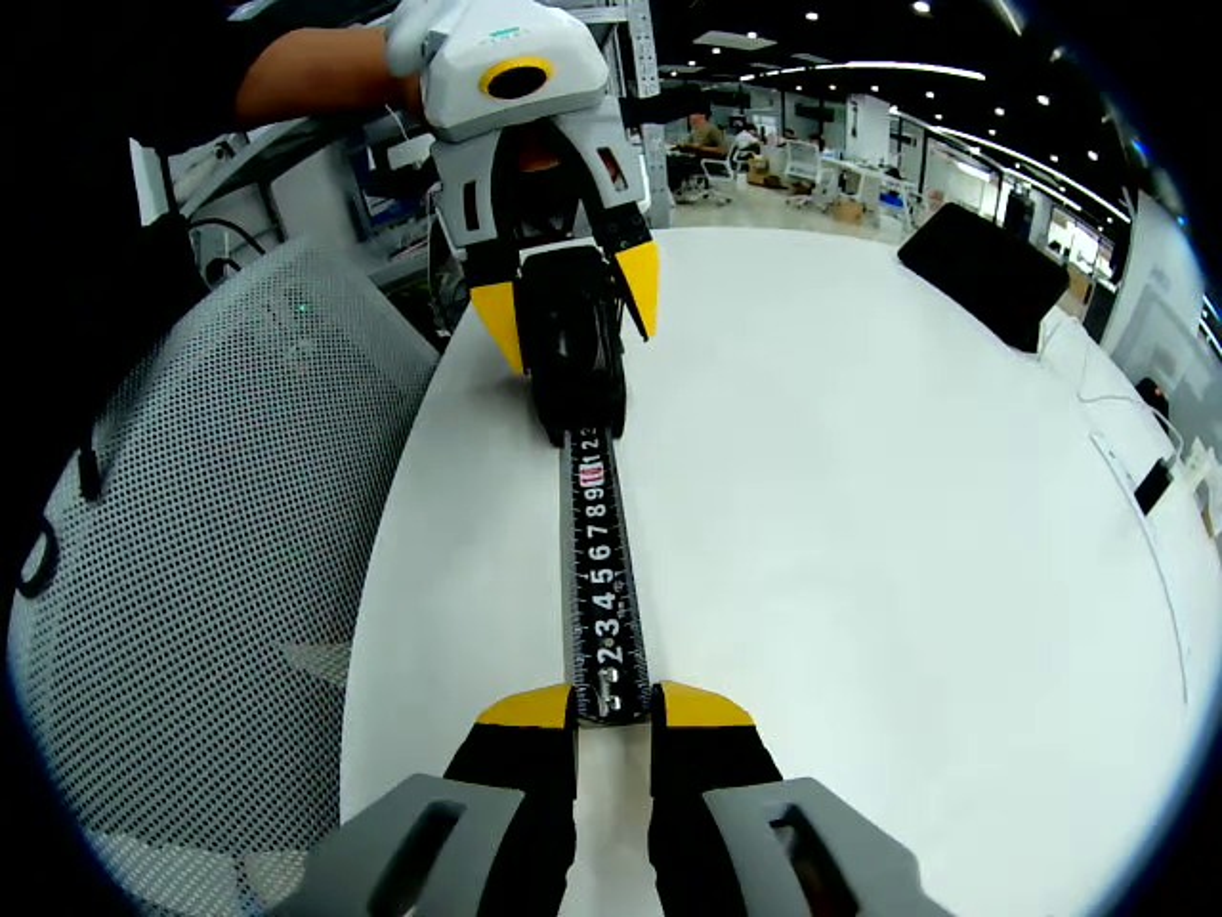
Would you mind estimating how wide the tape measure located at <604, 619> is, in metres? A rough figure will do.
approximately 0.02 metres
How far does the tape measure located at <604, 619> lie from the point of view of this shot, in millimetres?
approximately 133 millimetres
